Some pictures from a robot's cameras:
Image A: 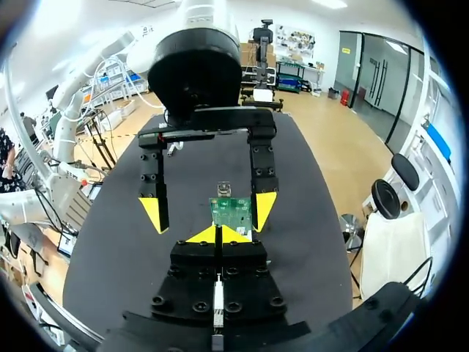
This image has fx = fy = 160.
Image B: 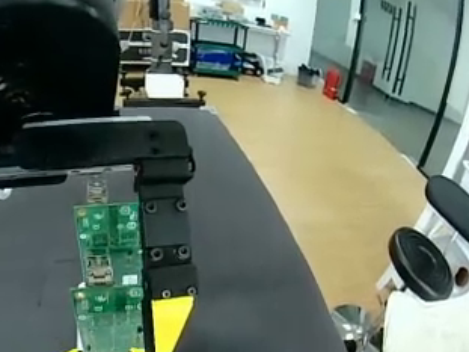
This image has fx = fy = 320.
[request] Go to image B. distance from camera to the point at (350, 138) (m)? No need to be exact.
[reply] 3.2
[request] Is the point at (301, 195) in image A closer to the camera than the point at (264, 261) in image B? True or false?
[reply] True.
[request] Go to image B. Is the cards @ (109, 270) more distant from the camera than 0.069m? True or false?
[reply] True.
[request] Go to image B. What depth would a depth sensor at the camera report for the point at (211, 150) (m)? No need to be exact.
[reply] 0.6
